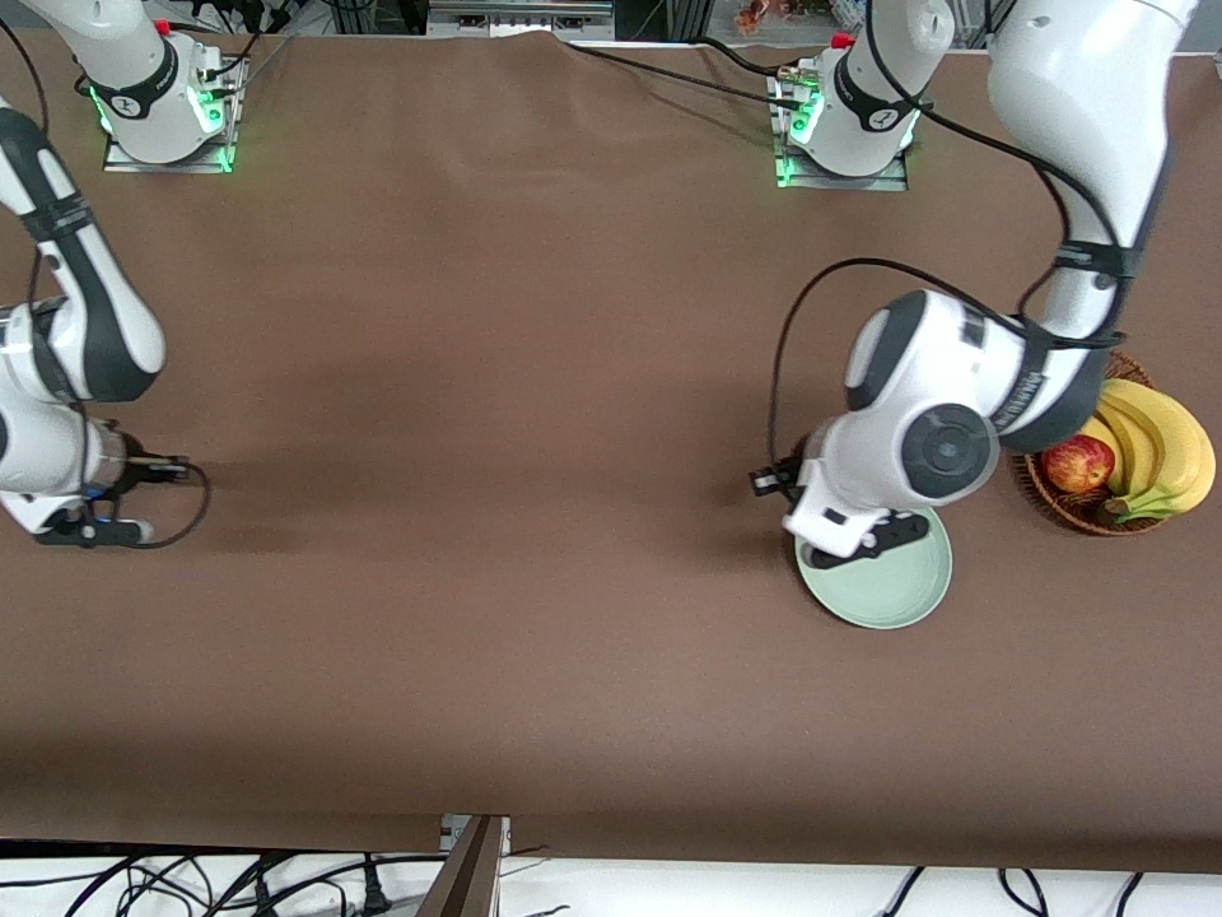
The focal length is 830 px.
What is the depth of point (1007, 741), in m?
0.995
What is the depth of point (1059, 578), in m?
1.060
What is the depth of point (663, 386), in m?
1.147
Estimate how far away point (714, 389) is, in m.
1.142
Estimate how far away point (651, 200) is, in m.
1.237
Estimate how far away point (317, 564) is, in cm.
106.4
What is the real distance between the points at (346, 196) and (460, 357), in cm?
31.5
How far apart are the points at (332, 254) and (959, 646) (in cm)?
98.6
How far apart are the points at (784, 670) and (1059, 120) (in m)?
0.662
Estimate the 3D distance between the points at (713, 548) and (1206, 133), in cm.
104.7
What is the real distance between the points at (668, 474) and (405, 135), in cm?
65.0
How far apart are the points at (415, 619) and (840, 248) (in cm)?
80.7
